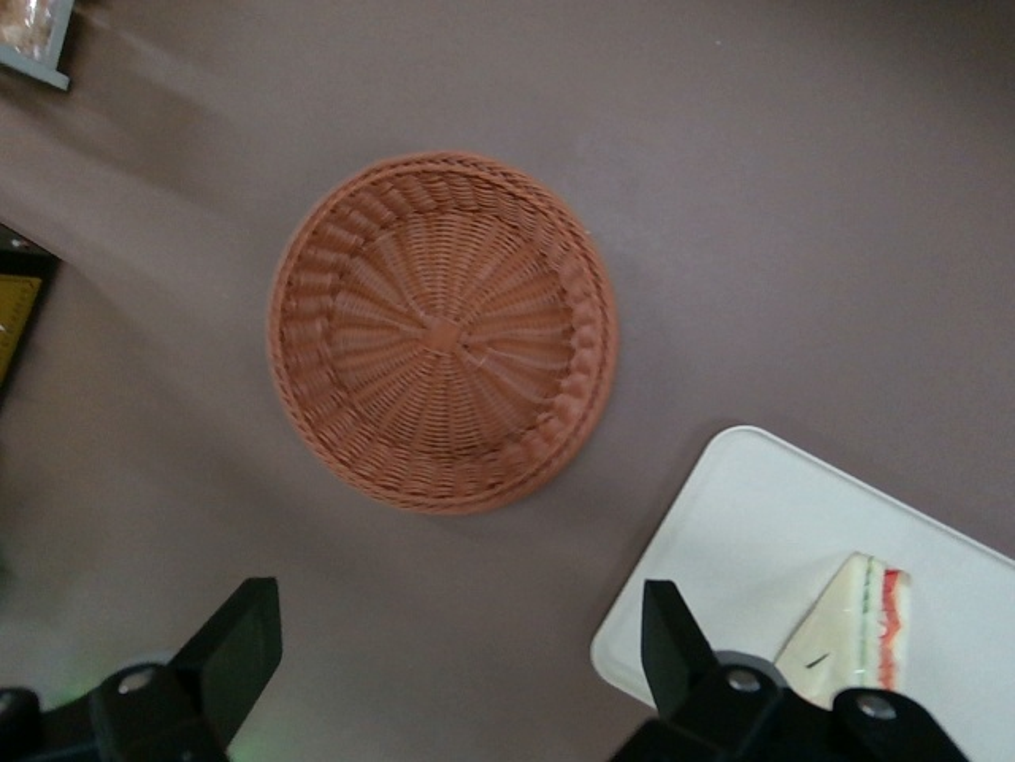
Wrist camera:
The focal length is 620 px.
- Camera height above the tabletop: 54 centimetres
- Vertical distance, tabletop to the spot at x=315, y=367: 3 centimetres
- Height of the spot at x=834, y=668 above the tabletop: 5 centimetres
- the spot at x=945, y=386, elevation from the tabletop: 0 centimetres
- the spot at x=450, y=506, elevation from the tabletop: 5 centimetres
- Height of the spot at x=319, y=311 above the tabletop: 2 centimetres
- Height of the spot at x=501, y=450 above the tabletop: 2 centimetres
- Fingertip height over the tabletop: 39 centimetres
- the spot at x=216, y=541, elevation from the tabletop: 0 centimetres
